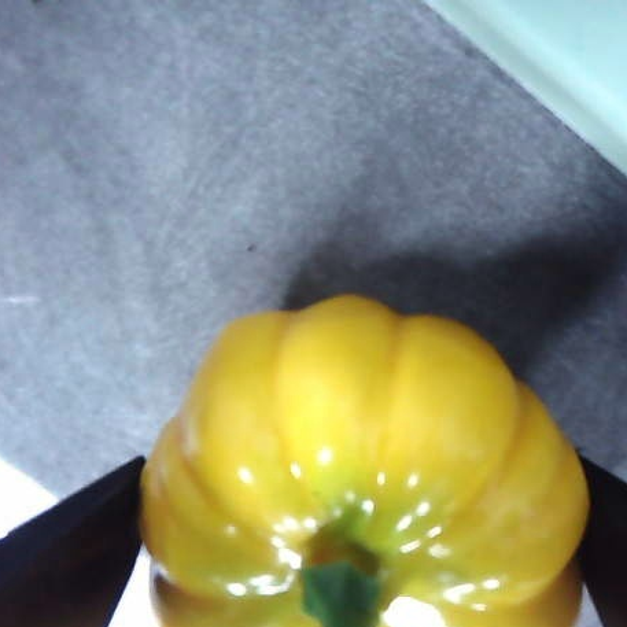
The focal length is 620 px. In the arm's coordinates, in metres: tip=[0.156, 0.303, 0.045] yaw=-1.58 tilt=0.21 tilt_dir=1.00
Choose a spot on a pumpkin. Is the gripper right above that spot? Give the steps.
Pumpkin: pixel (358, 413)
Spot straight below the gripper: (360, 476)
Gap right in the picture ≈ 0.004 m
Gap up in the picture ≈ 0.025 m
Picture right, in the arm's axes = (cos(yaw), sin(yaw)) = (cos(-1.58), sin(-1.58)) = (-0.009, -1.000)
Picture up, in the arm's axes = (-sin(yaw), cos(yaw)) = (1.000, -0.009)
Move = gap right * picture right + gap up * picture up = 0.004 * (-0.009, -1.000) + 0.025 * (1.000, -0.009) = (0.025, -0.004) m
New position = tip + move = (0.156, 0.303) + (0.025, -0.004) = (0.181, 0.299) m
Distance to move = sqrt(0.025^2 + (-0.004)^2) = 0.025 m
Lined up (within 0.02 m)? 0.025 >= 0.02, so no
